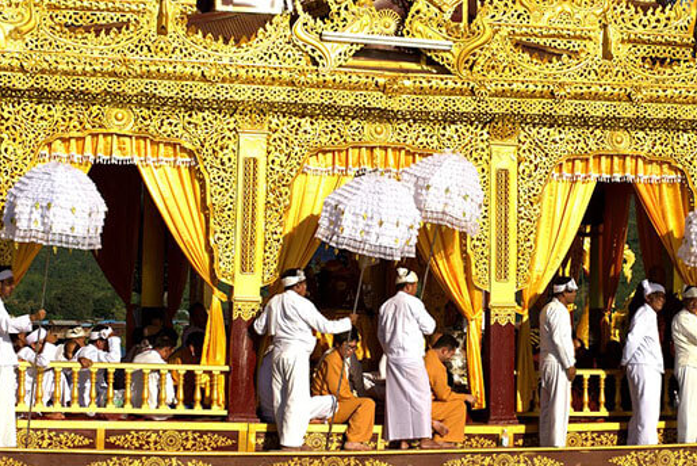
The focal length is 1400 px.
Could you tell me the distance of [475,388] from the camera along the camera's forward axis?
12.0 metres

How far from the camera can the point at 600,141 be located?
12.1m

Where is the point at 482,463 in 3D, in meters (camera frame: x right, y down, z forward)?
(1.07, 1.84, 11.16)

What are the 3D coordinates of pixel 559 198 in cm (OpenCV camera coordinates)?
(183, -30, 1211)

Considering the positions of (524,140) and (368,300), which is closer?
(524,140)

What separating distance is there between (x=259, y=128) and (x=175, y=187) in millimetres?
833

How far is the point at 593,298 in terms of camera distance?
15.6m

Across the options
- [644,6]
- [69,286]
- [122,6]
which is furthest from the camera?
[69,286]

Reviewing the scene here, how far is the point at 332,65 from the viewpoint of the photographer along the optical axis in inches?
449

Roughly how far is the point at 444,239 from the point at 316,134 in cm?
145

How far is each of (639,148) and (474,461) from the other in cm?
314

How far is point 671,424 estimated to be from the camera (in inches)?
475

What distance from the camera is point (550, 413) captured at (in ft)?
37.8

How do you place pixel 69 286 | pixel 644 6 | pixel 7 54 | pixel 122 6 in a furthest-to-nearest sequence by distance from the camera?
pixel 69 286, pixel 644 6, pixel 122 6, pixel 7 54

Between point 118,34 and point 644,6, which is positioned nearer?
point 118,34

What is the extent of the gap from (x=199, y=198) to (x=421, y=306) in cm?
201

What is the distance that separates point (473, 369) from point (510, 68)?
8.47ft

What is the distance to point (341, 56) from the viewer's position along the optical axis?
11.4m

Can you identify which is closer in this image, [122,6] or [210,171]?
[210,171]

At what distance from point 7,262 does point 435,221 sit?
3.37m

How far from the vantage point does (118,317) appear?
34996mm

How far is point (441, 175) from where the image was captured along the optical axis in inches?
437

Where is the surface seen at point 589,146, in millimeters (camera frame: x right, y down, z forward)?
(2079, -742, 12072)
